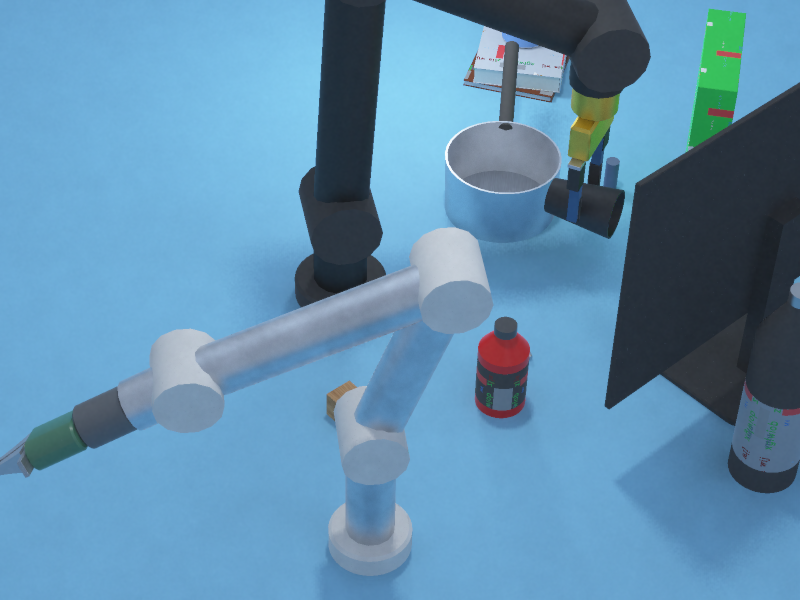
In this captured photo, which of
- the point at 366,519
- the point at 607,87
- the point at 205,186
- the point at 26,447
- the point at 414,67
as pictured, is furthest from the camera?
the point at 414,67

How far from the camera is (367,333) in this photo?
1.94m

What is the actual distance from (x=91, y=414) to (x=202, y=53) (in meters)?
1.11

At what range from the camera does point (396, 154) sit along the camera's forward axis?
9.155ft

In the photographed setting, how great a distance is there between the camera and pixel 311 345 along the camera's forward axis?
6.380 feet

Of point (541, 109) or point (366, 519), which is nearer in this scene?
point (366, 519)

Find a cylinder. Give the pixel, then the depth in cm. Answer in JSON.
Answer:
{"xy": [611, 172], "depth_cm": 270.6}

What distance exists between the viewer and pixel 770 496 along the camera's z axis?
230.0 cm

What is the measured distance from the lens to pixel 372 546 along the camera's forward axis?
7.168 ft

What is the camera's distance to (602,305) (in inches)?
100.48

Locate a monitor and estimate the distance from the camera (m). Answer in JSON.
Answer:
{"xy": [710, 259], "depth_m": 2.227}

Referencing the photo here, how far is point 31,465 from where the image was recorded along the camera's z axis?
200.9 cm

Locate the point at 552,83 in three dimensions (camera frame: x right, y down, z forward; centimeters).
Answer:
(24.3, -34.5, 288.8)

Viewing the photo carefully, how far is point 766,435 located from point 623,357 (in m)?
0.21

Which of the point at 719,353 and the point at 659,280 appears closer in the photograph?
the point at 659,280

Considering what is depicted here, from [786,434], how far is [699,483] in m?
0.14

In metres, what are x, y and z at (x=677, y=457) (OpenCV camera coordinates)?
(0.359, 0.204, 2.346)

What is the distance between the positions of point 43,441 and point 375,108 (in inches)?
24.77

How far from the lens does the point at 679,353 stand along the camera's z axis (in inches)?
90.96
